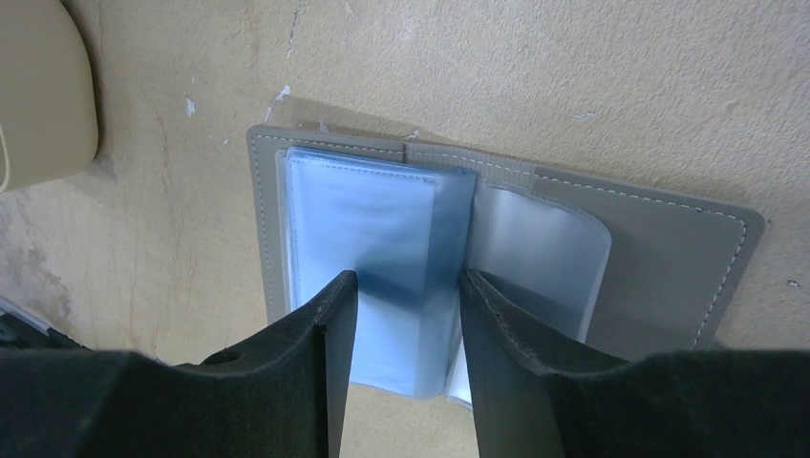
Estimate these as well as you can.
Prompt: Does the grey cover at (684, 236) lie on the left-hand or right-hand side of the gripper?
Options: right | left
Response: right

